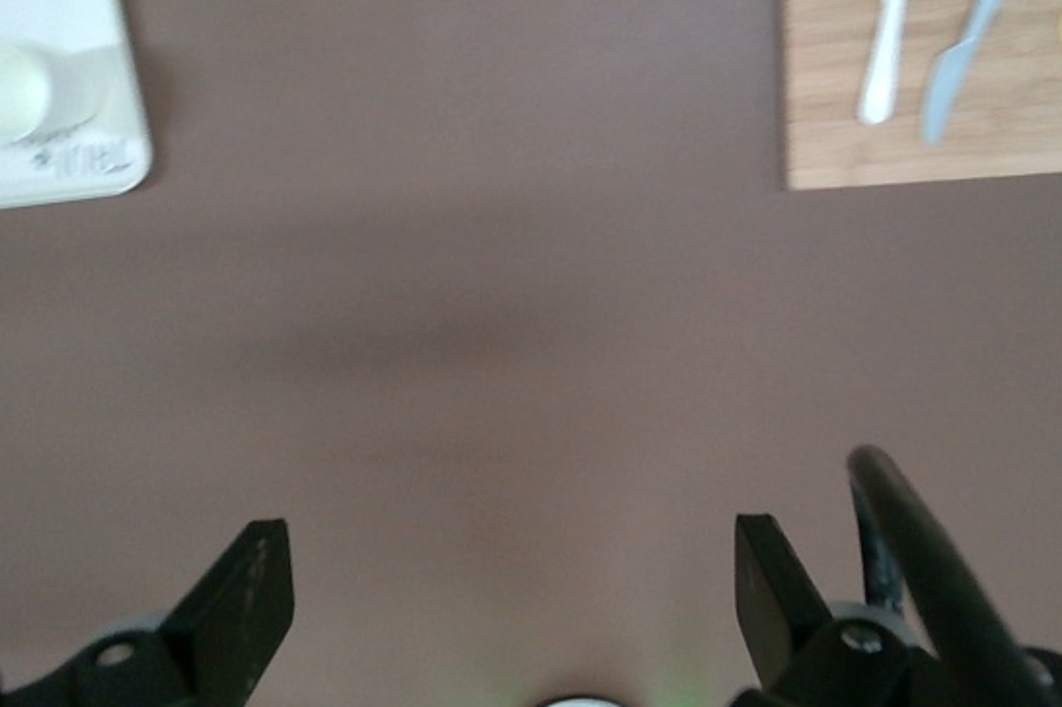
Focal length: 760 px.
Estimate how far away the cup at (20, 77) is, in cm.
56.4
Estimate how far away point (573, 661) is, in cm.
71.0
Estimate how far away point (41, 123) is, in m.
0.548
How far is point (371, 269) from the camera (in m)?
0.642
